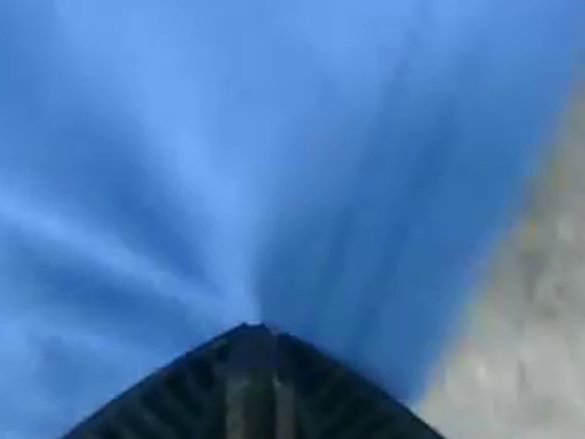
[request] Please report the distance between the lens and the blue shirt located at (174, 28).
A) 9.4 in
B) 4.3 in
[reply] B)
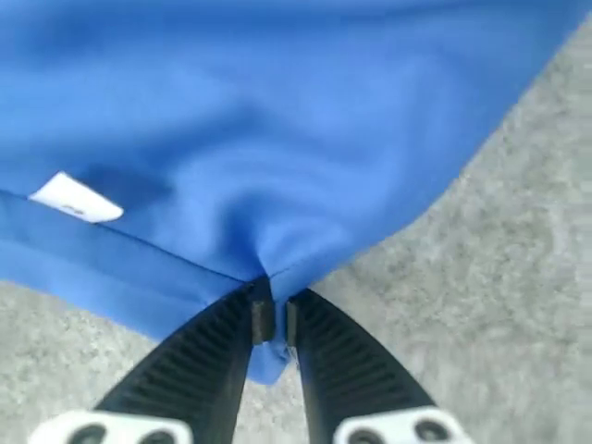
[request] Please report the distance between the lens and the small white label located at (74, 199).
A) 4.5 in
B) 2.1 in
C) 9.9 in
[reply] A)
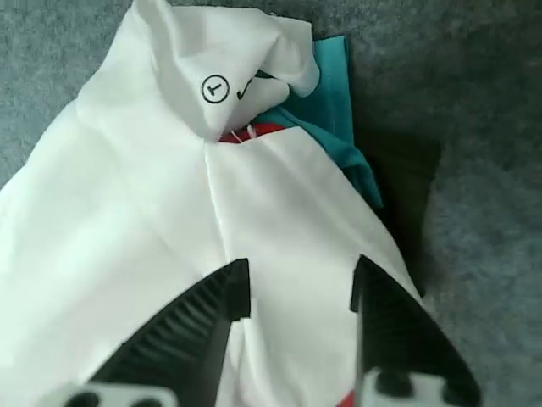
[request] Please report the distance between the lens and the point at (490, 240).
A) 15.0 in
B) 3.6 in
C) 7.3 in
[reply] C)
